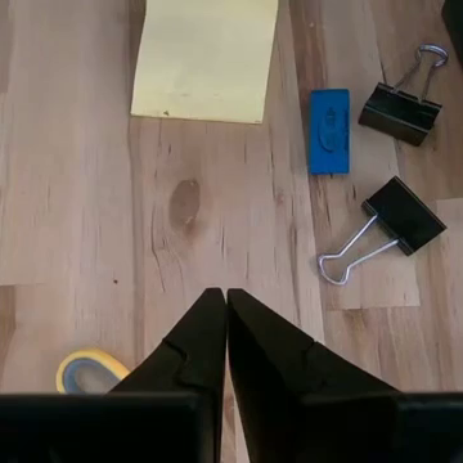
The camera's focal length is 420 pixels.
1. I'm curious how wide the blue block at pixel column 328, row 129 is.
0.8 inches
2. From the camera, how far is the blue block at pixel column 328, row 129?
8.3 inches
